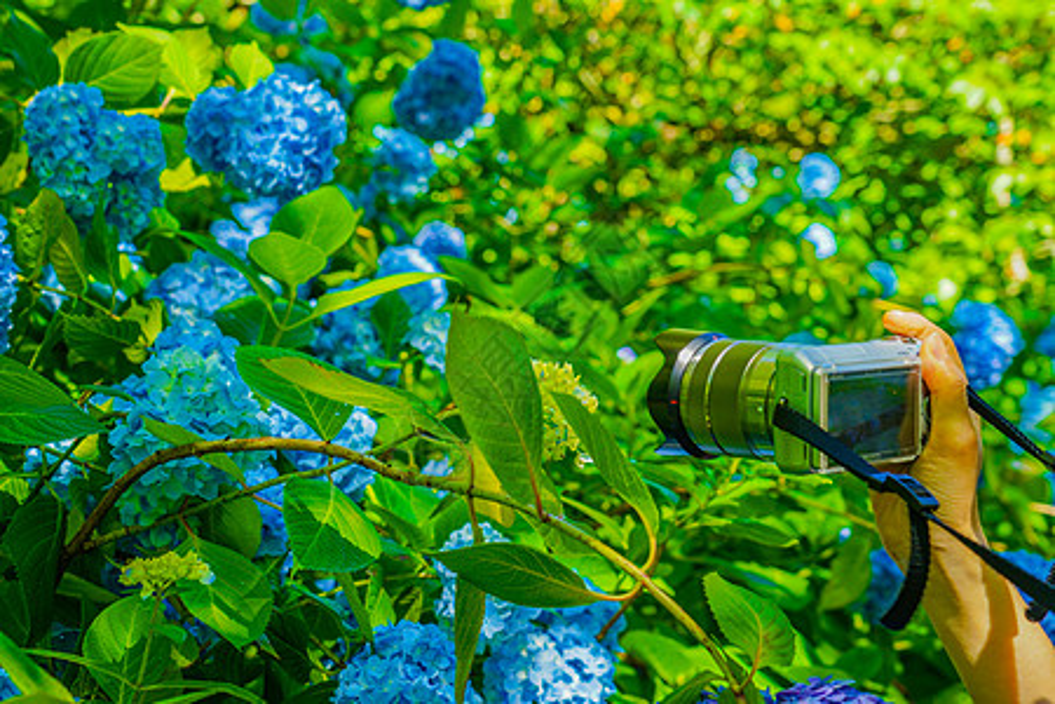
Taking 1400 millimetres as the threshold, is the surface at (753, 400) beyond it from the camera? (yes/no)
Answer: no
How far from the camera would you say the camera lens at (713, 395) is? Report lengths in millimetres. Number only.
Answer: 764
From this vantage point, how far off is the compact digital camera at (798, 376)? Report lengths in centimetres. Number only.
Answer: 71.0
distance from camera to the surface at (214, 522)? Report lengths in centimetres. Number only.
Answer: 75.3
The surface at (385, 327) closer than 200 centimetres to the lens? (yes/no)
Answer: yes
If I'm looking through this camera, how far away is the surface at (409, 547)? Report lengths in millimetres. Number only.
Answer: 820
